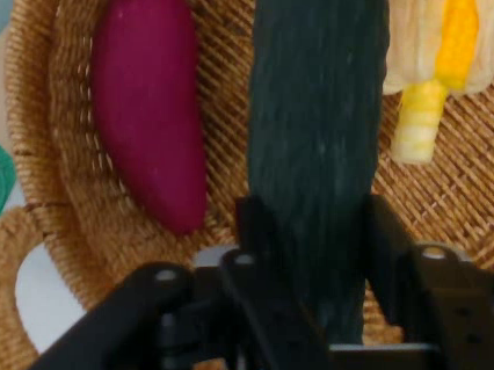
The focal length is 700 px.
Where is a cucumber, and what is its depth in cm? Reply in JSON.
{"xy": [314, 110], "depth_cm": 17.5}
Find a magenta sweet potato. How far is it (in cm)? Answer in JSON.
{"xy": [150, 101], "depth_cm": 29.4}
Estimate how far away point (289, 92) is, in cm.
17.6
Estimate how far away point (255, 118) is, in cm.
18.5
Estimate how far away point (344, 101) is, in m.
0.17
